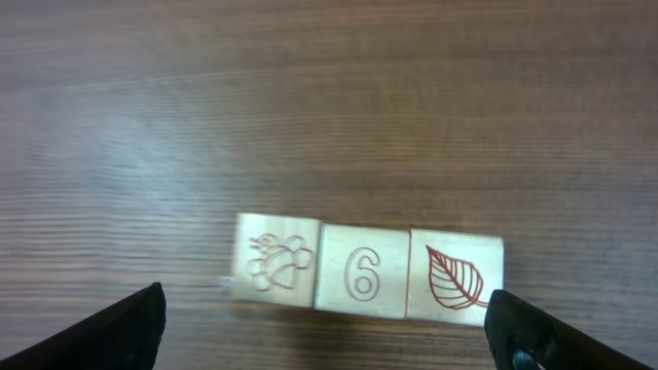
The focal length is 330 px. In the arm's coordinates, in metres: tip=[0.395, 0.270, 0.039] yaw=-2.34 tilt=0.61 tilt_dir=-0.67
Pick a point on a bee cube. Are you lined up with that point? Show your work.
Bee cube: at (275, 250)
Spot straight below the gripper: (329, 296)
Offset right in the picture: about -0.019 m
Offset up in the picture: about 0.015 m
Picture right, in the arm's axes = (cos(yaw), sin(yaw)) = (cos(-2.34), sin(-2.34)) = (-0.696, -0.718)
Picture up, in the arm's axes = (-sin(yaw), cos(yaw)) = (0.718, -0.696)
Move = offset right * picture right + offset up * picture up = -0.019 * (-0.696, -0.718) + 0.015 * (0.718, -0.696) = (0.024, 0.003) m
Target = tip + move = (0.395, 0.270) + (0.024, 0.003) = (0.419, 0.273) m
Length of the move = sqrt(0.024^2 + 0.003^2) = 0.024 m
Lined up (within 0.02 m)? 0.024 >= 0.02, so no
